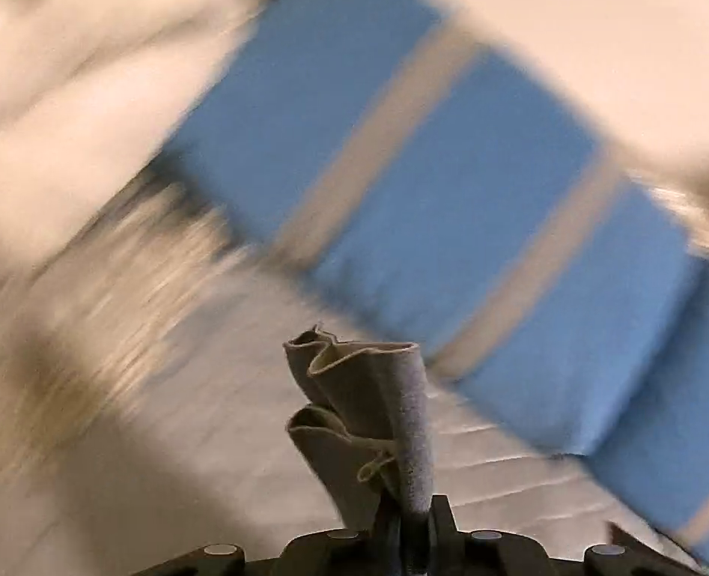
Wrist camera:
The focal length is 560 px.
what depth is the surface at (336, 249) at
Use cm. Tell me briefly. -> Looking through the camera, the surface at (336, 249) is about 54.9 cm away.
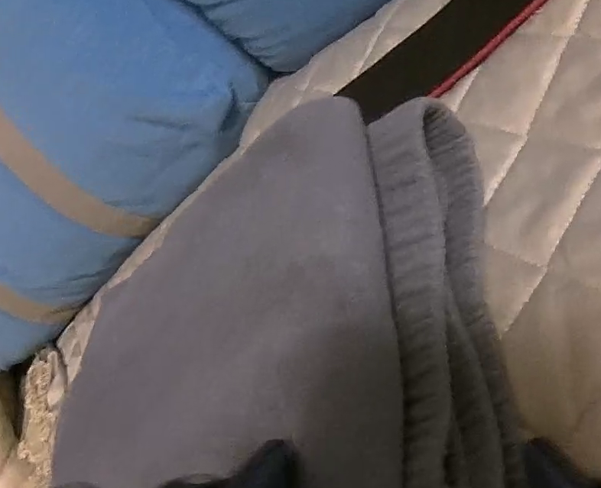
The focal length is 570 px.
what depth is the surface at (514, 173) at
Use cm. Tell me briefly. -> Looking through the camera, the surface at (514, 173) is about 19.8 cm away.
